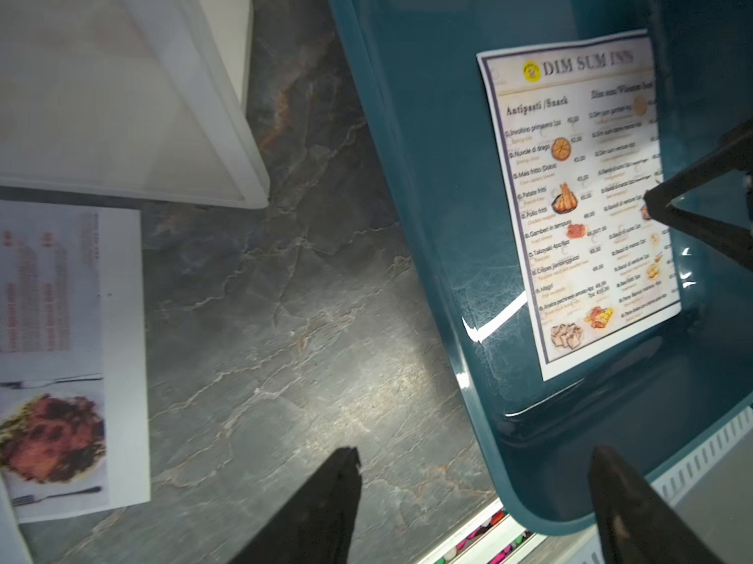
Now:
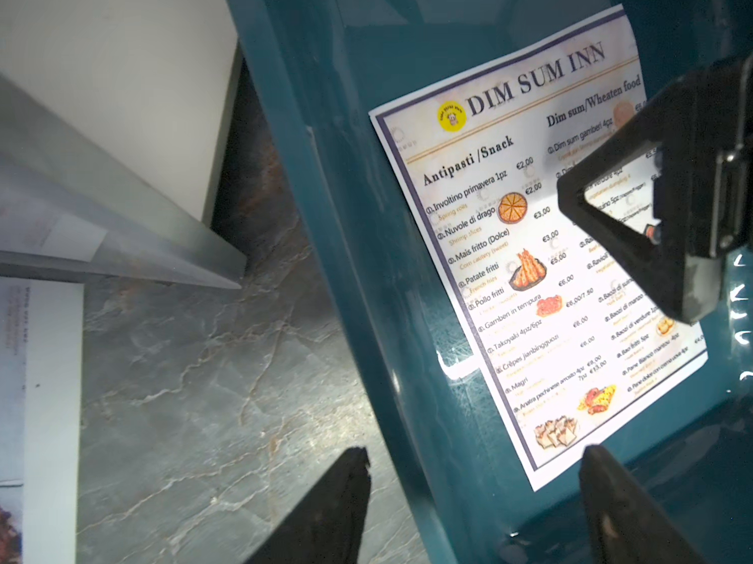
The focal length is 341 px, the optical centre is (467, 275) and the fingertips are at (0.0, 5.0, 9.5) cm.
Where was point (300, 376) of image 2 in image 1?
[318, 284]
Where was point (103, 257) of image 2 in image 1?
[151, 187]
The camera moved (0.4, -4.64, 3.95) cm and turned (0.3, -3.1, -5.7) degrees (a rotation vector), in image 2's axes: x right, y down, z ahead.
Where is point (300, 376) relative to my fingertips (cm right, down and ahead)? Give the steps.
In image 1: (318, 284)
Lens distortion: small
With the camera's turn undone = (318, 284) rotated by (-0.3, 3.1, 5.7) degrees = (339, 272)
Shift in y = 272 - 376 = -104 px
Pixels from centre = 272 - 275 = -3 px
Depth = (focal length * move down - pixels from centre * move ahead) / shift = (341 * (-4.64) - (-3) * 3.95) / (-104) = (-1582.24 - (-11.85)) / (-104) = -1570.39 / (-104) = 15.1 cm
Right of the camera ≈ -7.4 cm
Down from the camera ≈ 4.2 cm
Offset = (right, down, depth) - fingertips = (-7.4, 4.2, 15.1) - (0.0, 5.0, 9.5) = (-7.4, -0.8, 5.6) cm
Between the fingers? no
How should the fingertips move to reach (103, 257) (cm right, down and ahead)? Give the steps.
In image 1: (151, 187)
Lens distortion: small
With the camera's turn undone = (151, 187) rotated by (-0.3, 3.1, 5.7) degrees = (194, 164)
Shift in y = 164 - 257 = -93 px
Pixels from centre = 164 - 275 = -111 px
Depth = (focal length * move down - pixels from centre * move ahead) / shift = (341 * (-4.64) - (-111) * 3.95) / (-93) = (-1582.24 - (-438.45)) / (-93) = -1143.79 / (-93) = 12.3 cm
Right of the camera = (x - centre x) * depth / focal length = (103 - 467) * 12.3 / 341 = -13.1 cm
Down from the camera = (y - centre y) * depth / focal length = (257 - 275) * 12.3 / 341 = -0.6 cm
Offset = (right, down, depth) - fingertips = (-13.1, -0.6, 12.3) - (0.0, 5.0, 9.5) = (-13.1, -5.6, 2.8) cm
Between the fingers? no
